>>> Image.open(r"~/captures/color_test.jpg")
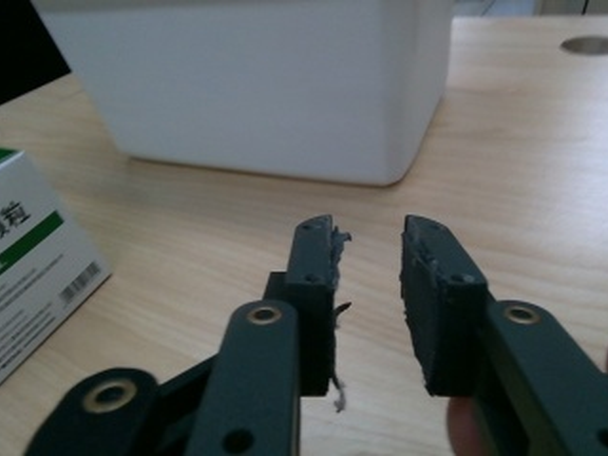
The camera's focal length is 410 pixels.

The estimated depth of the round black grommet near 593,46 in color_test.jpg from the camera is 34 centimeters.
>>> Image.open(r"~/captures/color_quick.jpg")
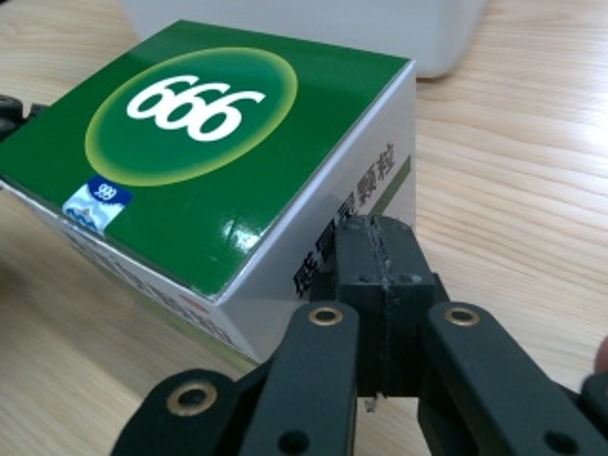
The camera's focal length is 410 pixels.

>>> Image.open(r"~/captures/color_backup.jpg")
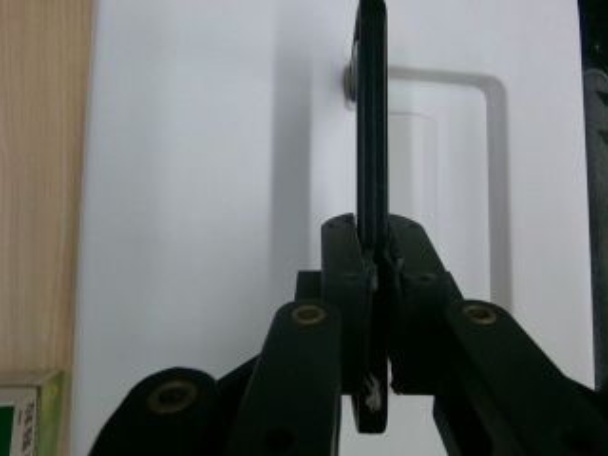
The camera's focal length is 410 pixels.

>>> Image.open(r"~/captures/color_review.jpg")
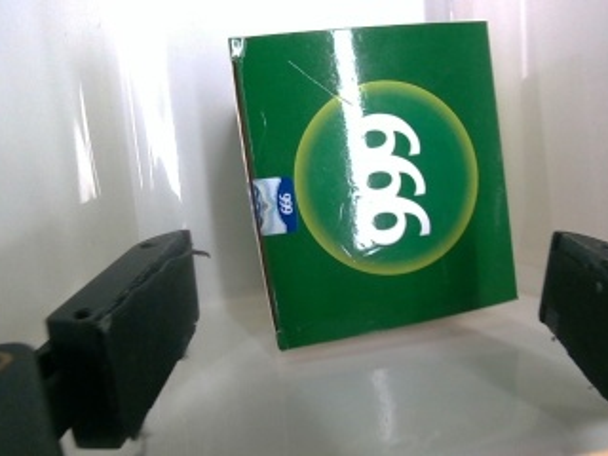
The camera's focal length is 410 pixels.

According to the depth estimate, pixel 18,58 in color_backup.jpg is 30 centimeters from the camera.
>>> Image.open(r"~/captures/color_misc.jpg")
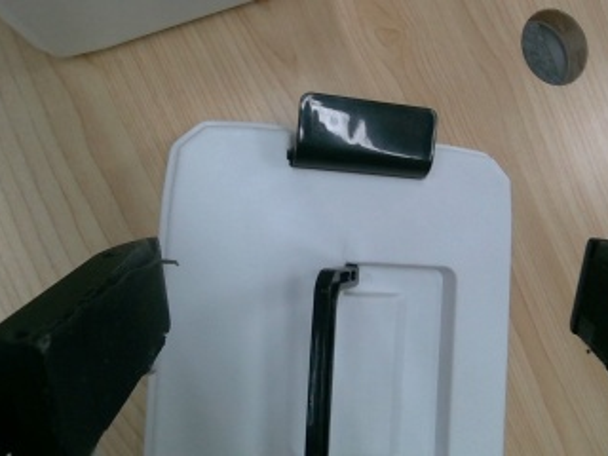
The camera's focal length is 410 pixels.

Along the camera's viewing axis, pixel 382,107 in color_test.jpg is 20 centimeters out.
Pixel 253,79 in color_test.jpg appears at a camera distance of 21 centimeters.
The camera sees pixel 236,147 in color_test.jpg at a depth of 25 centimeters.
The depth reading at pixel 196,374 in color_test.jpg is 7 centimeters.
